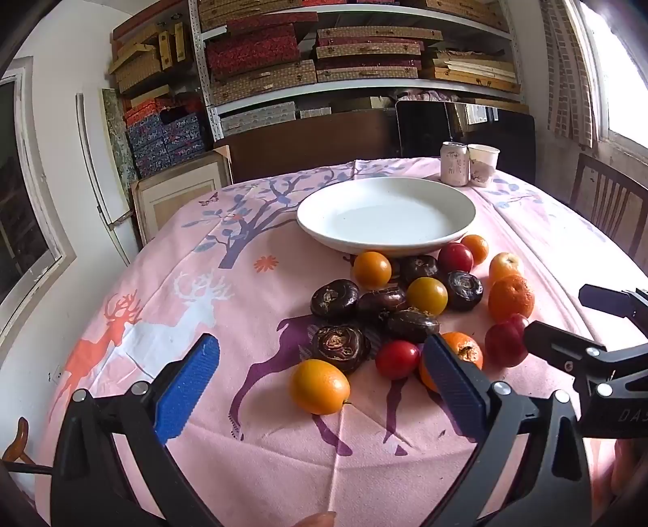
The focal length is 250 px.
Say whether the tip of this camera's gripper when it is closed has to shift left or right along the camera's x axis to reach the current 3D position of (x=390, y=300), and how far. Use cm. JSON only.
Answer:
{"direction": "right", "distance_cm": 5.4}

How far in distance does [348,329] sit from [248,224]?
306mm

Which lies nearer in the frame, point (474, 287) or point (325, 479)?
point (325, 479)

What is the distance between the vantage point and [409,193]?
1.341 feet

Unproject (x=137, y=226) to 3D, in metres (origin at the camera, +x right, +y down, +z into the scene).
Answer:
(-1.135, -0.252, 1.229)

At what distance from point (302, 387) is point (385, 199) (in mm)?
354

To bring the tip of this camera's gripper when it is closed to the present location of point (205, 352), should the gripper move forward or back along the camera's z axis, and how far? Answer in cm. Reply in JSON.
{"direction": "back", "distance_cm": 3.4}

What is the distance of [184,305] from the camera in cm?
26.3

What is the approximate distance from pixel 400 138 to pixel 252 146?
2.406 feet

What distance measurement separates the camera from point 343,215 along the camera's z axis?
378mm

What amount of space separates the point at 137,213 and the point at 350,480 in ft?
5.08

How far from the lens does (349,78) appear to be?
0.96m

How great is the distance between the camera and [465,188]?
436mm

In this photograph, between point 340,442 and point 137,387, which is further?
point 340,442

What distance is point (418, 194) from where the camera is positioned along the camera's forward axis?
39.8 centimetres

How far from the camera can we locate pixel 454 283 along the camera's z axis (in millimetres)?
204

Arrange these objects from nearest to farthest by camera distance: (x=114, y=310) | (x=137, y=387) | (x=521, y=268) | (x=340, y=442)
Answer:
(x=137, y=387) → (x=340, y=442) → (x=521, y=268) → (x=114, y=310)

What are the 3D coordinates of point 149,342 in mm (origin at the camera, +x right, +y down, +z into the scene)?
(-186, 83, 215)

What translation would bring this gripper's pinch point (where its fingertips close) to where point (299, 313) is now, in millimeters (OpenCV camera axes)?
(-20, 10, 105)

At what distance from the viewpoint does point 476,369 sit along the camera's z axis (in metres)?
0.07

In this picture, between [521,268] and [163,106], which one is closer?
[521,268]

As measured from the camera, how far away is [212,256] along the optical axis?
351 mm

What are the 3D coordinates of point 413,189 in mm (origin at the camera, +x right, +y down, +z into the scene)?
(164, -137, 406)

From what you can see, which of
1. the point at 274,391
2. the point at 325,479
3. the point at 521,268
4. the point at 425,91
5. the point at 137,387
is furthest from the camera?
the point at 425,91

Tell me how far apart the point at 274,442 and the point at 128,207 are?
1.57 meters

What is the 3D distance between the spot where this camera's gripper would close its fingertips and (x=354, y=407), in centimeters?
7.0

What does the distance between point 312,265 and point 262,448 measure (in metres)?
0.21
